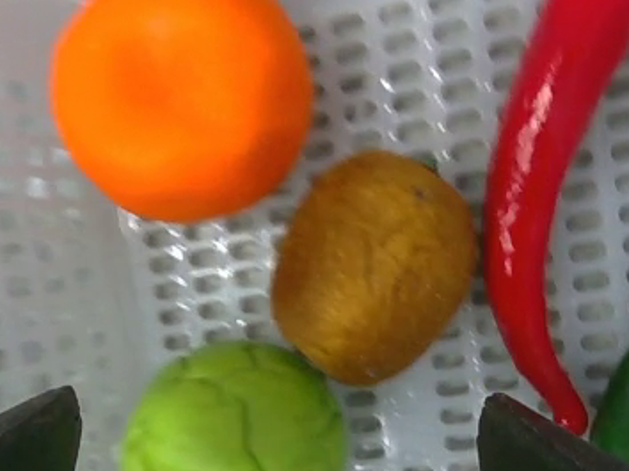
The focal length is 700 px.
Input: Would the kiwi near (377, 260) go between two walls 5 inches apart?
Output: Yep.
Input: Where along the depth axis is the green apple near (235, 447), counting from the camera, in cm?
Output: I'd say 18.8 centimeters.
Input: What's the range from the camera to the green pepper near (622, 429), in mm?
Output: Roughly 203 millimeters.
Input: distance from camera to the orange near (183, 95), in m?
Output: The camera is 0.183 meters from the orange near (183, 95).
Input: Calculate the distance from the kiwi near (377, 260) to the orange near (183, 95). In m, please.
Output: roughly 0.067 meters
